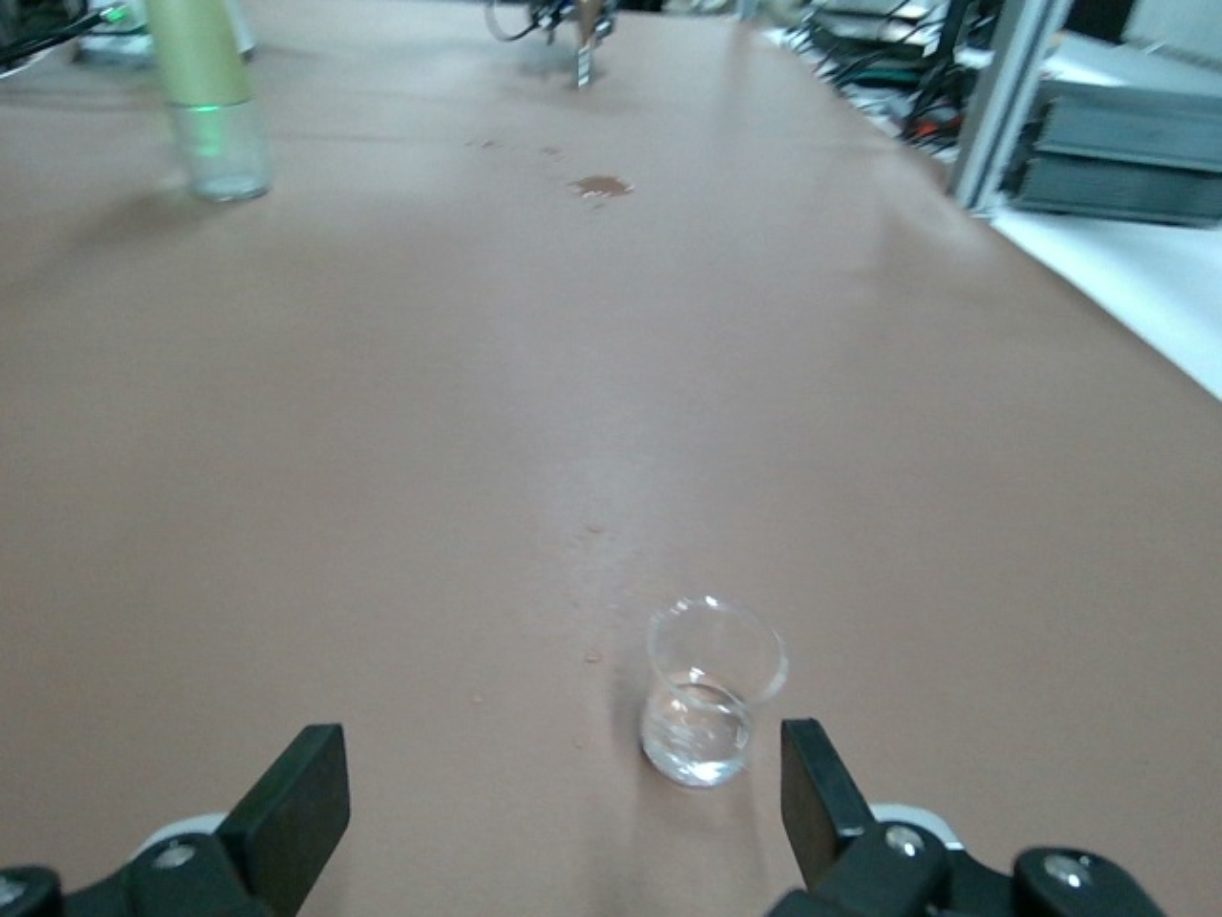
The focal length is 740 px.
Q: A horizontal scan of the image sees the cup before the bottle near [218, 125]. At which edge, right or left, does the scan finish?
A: Left.
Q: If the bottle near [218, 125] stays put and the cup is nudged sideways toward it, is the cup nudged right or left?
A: Left.
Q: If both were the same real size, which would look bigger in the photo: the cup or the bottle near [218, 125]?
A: The cup.
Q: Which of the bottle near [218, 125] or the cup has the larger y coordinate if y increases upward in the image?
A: The bottle.
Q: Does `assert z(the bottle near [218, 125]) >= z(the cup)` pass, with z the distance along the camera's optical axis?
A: Yes.
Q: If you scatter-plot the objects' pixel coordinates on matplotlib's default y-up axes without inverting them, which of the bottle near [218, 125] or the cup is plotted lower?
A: The bottle.
